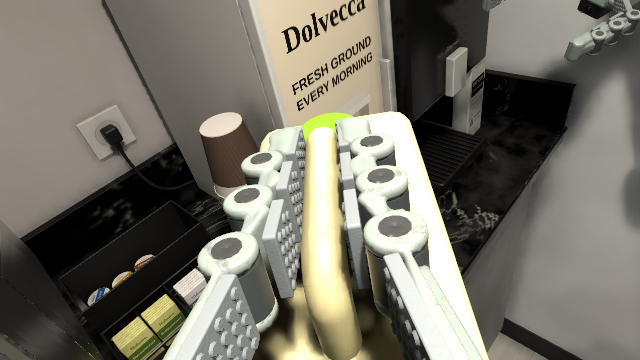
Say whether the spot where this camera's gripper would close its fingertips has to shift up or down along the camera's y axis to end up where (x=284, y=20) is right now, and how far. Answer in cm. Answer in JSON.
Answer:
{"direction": "up", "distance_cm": 17.4}

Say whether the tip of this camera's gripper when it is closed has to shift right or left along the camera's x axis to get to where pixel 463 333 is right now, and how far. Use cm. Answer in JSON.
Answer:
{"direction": "right", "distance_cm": 2.5}

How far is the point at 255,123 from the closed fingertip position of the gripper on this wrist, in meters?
0.417

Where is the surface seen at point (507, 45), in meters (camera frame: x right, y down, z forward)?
(0.397, -0.285, 0.843)

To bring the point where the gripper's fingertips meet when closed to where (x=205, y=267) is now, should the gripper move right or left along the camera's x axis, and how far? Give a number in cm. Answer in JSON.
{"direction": "left", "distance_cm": 2.7}

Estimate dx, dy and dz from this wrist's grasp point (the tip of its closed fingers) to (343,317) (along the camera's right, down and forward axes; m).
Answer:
(0.006, 0.044, -0.035)

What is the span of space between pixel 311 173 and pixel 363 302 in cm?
5.0

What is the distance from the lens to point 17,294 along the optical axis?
1.215 ft

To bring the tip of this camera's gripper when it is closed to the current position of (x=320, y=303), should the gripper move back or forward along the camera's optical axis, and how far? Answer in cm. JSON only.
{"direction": "back", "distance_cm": 3.8}

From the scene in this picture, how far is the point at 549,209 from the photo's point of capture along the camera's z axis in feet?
3.312

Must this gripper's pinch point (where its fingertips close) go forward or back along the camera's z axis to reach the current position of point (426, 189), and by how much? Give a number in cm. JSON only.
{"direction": "forward", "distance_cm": 3.7}

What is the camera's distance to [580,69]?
0.774m

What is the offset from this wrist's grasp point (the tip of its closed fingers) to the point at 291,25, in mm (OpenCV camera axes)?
(-33, -172, 305)

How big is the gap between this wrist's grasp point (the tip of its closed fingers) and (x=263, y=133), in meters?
0.414

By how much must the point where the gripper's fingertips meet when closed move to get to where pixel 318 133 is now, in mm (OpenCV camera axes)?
(-1, -14, 10)

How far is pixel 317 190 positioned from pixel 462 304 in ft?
0.213

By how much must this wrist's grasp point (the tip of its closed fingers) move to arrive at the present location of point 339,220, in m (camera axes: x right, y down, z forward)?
(0.005, 0.017, -0.025)

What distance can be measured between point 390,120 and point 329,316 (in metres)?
0.144

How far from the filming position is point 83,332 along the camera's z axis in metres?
0.536

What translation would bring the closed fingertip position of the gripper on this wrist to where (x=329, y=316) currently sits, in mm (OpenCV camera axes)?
(2, 43, -37)
